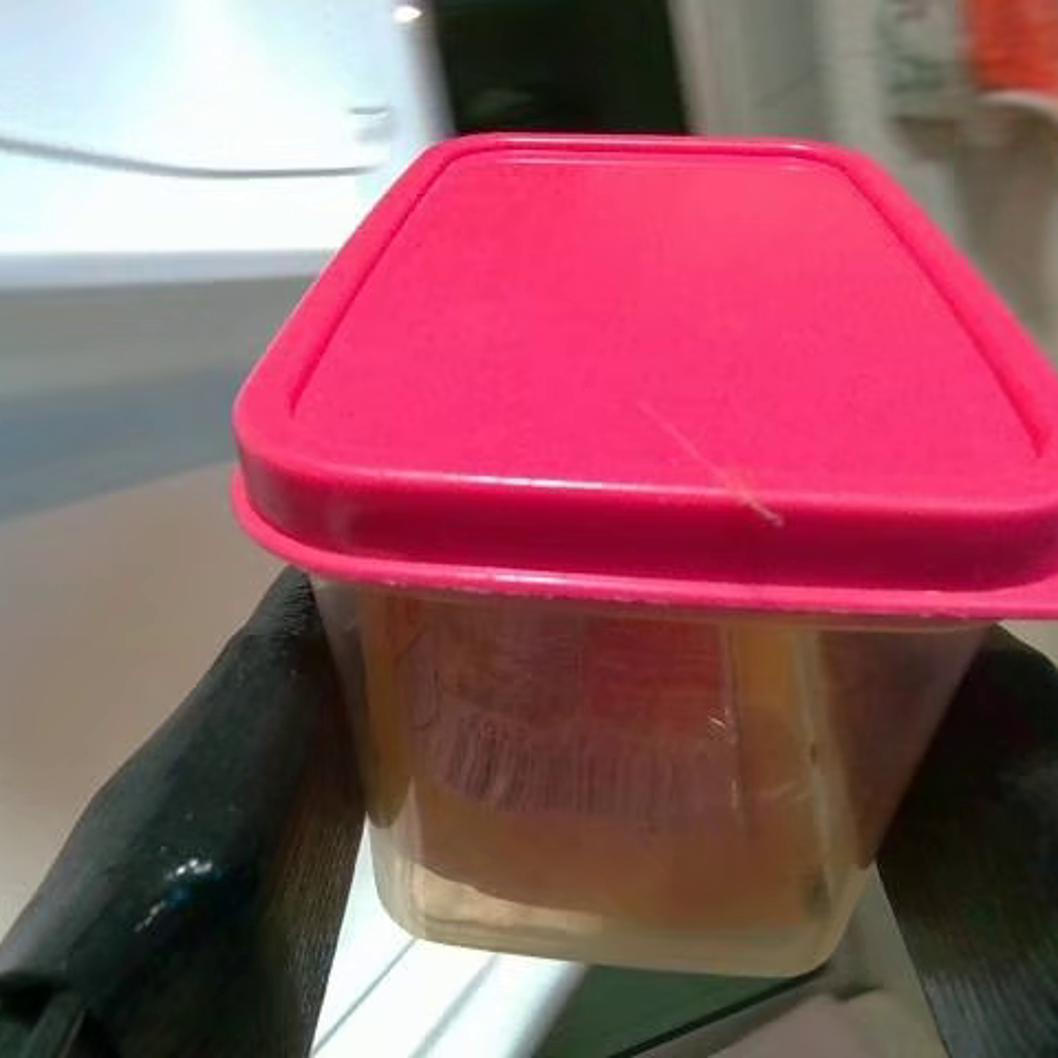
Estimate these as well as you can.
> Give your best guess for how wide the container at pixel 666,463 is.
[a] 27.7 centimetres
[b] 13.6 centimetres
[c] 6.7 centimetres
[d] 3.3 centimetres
[c]
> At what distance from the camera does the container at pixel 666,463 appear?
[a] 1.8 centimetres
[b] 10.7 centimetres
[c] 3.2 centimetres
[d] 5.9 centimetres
[d]
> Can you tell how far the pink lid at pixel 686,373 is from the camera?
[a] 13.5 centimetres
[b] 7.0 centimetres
[b]
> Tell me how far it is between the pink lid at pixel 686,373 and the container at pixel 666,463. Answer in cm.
1.4 centimetres.
